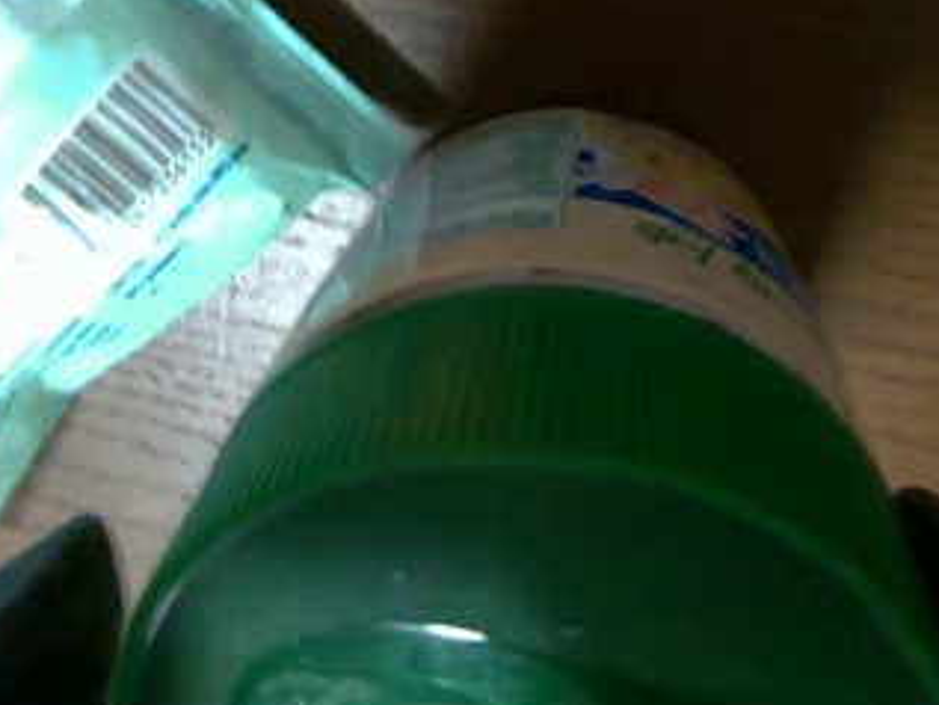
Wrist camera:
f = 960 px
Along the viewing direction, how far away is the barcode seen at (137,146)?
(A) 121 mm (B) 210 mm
A
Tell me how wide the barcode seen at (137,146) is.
13 mm.
